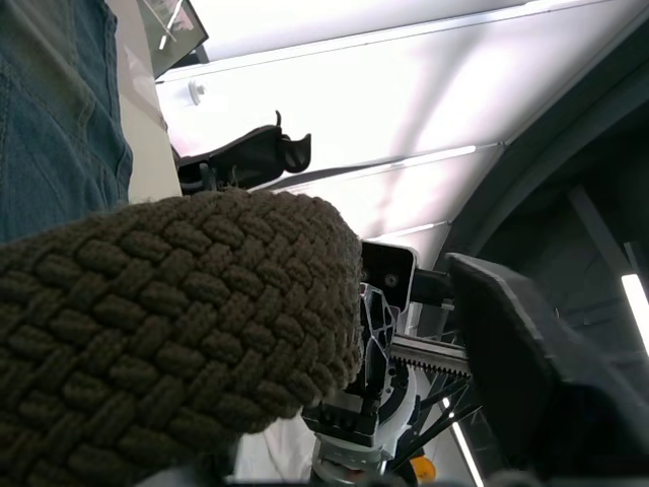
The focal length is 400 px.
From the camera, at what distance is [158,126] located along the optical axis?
599 mm

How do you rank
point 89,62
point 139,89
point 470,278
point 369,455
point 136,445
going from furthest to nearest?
point 139,89
point 89,62
point 369,455
point 470,278
point 136,445

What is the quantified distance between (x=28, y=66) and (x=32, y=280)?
0.937 feet

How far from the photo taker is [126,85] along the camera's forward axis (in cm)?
48.0

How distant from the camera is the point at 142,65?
577 mm

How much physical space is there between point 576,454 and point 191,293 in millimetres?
62

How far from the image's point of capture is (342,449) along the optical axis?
0.731 feet

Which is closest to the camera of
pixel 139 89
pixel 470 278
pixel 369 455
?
pixel 470 278

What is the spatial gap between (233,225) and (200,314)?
16mm

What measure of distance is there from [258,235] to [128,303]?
2.3 centimetres

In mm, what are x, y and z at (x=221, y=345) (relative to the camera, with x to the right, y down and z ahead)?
(-16, 16, 61)

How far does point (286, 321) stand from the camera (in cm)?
6.5

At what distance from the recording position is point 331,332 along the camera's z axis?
0.068m

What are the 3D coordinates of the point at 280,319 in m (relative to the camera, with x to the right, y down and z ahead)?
(-0.007, 0.012, 0.065)

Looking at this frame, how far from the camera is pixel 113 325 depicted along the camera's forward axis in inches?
2.38

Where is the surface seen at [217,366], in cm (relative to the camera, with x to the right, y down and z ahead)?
(-1.6, 1.9, 6.1)

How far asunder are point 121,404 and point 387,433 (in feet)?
0.539

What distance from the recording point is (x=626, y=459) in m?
0.049

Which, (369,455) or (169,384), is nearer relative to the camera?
(169,384)

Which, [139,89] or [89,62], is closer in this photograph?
[89,62]

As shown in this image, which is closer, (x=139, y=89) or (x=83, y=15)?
(x=83, y=15)

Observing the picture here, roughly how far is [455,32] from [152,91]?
4.944 feet

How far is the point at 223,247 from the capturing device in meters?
0.068
